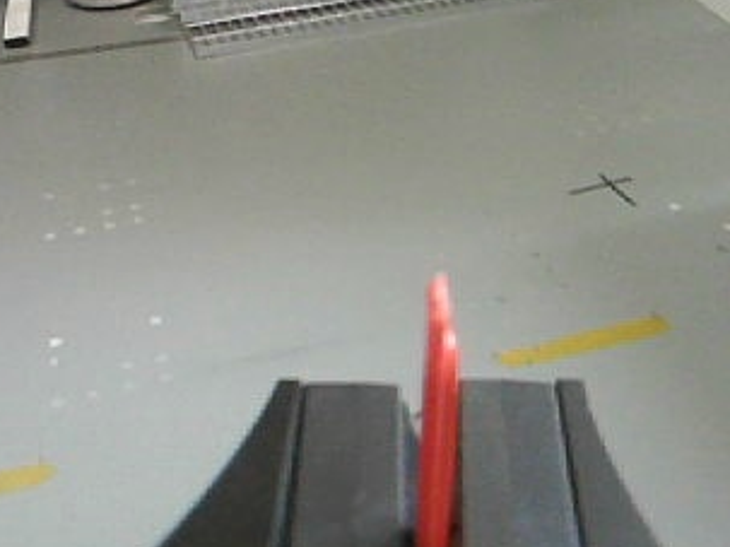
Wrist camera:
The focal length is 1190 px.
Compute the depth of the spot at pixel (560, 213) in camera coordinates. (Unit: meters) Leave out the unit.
2.141
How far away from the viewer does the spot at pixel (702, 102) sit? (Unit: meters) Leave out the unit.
2.483
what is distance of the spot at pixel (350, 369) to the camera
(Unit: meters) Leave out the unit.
1.807
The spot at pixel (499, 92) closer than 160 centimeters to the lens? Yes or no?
no
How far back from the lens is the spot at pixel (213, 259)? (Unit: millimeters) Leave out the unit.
2101
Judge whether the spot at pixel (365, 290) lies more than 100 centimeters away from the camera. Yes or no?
yes
